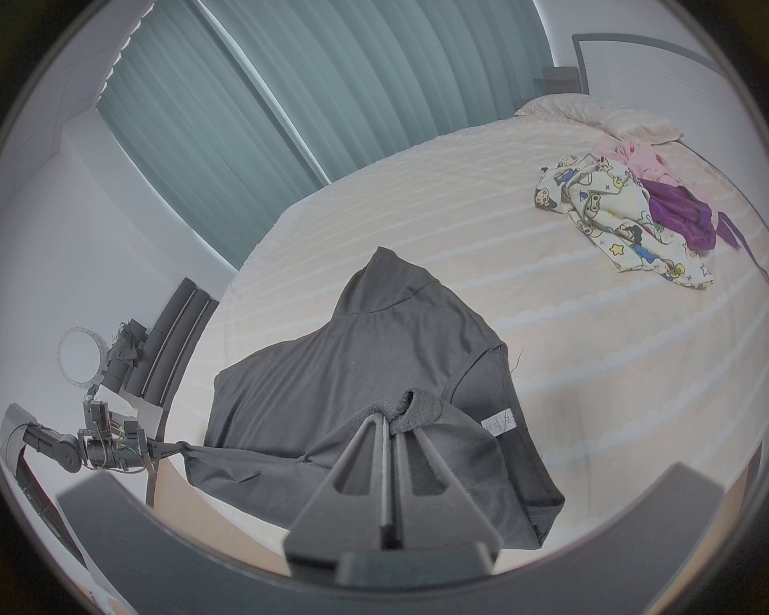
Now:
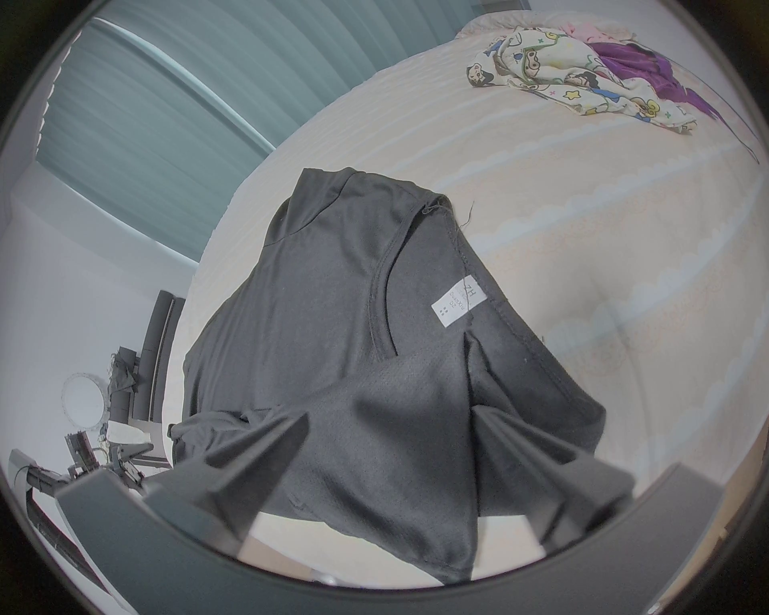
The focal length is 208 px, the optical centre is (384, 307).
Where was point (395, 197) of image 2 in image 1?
[467, 326]
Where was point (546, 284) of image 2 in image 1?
[552, 423]
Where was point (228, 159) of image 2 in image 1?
[283, 178]
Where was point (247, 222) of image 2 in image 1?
[303, 261]
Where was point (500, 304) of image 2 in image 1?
[523, 431]
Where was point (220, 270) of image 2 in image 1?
[268, 299]
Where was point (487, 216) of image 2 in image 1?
[528, 365]
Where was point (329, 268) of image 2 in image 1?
[403, 366]
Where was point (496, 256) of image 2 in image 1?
[527, 397]
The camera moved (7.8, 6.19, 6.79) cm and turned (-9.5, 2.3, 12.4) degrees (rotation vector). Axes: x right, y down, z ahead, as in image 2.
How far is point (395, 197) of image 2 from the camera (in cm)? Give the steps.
Same point in image 1: (467, 326)
Lens distortion: too large to triangulate
Depth by eye ≈ 18.1 cm
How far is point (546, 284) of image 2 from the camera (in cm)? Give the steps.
Same point in image 1: (552, 423)
Lens distortion: too large to triangulate
Depth by eye ≈ 10.2 cm
